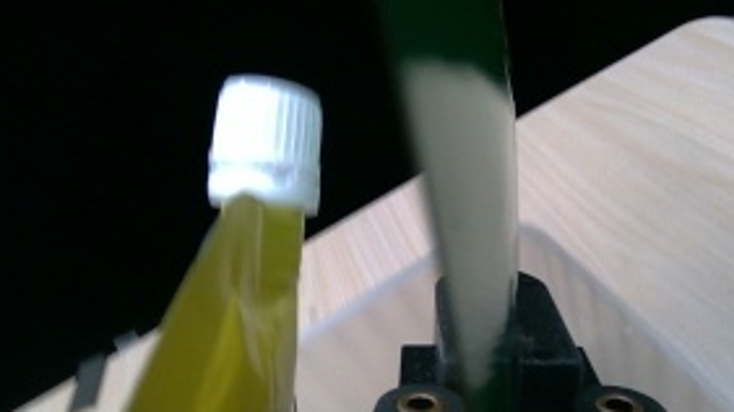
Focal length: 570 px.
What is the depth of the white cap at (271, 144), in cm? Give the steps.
Physical size ≈ 1.9 cm
Edge pixels: (213, 138), (320, 149)
Size in the image = sqrt((320 - 213)^2 + (149 - 138)^2) = 108 px
Distance = focal length * physical size / size in the image = 570 * 1.9 / 108 = 10.0 cm
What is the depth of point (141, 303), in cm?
92.3
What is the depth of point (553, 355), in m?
0.078
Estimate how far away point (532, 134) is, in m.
0.394
